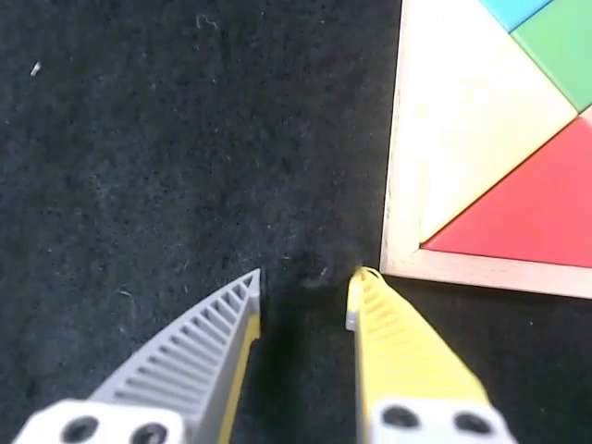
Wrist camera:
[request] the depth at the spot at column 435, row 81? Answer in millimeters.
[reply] 143 millimeters
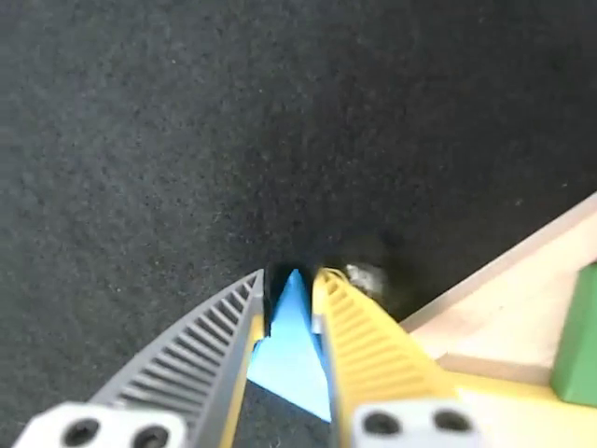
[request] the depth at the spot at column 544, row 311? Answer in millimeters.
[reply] 104 millimeters
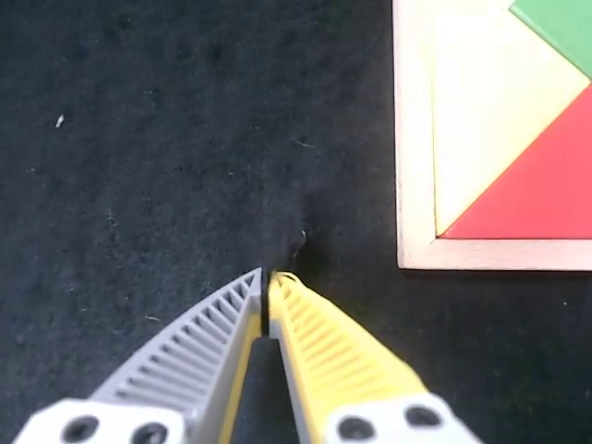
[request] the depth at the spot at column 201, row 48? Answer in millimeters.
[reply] 151 millimeters
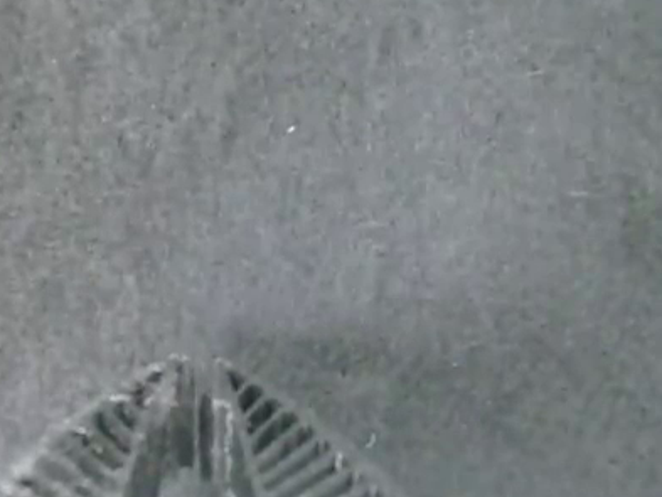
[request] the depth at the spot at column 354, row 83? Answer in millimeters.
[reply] 138 millimeters
